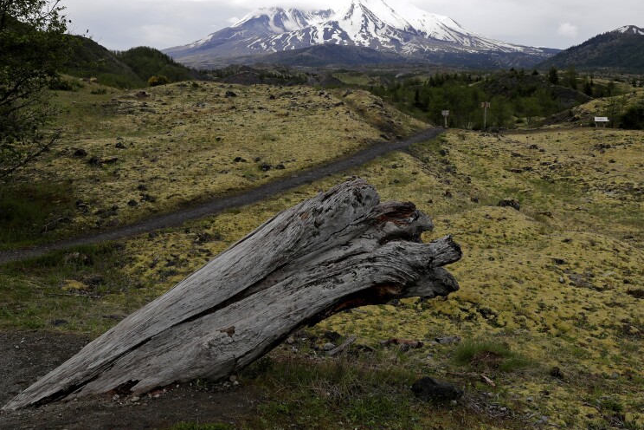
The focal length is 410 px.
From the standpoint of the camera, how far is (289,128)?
44465 mm

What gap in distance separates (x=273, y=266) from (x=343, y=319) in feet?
23.5

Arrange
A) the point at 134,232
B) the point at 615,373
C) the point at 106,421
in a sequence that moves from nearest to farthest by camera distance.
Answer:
the point at 106,421 → the point at 615,373 → the point at 134,232

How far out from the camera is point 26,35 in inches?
750

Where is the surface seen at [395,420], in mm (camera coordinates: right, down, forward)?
(1481, 4145, 8482)

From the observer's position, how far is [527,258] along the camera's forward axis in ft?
69.1

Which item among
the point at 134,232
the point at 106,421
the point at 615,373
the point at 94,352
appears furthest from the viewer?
the point at 134,232

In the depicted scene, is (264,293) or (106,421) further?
(264,293)

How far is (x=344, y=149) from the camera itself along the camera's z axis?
40629mm

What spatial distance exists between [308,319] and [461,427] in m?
3.85

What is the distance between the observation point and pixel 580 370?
41.7 ft

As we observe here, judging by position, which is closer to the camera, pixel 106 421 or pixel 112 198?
pixel 106 421

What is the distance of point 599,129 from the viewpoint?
53982 millimetres

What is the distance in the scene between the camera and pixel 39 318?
12750mm

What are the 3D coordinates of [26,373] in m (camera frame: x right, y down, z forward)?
(-6.68, 3.56, 9.33)

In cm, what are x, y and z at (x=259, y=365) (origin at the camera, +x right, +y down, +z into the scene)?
(-151, 359, 995)

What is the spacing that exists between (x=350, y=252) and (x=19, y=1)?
72.3 feet

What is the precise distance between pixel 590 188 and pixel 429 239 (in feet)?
73.1

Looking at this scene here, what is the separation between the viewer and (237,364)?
8839mm

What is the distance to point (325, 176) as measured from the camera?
33.7 metres

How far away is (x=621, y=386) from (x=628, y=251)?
43.8ft

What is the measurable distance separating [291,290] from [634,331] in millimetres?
13979

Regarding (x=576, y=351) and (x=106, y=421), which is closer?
(x=106, y=421)
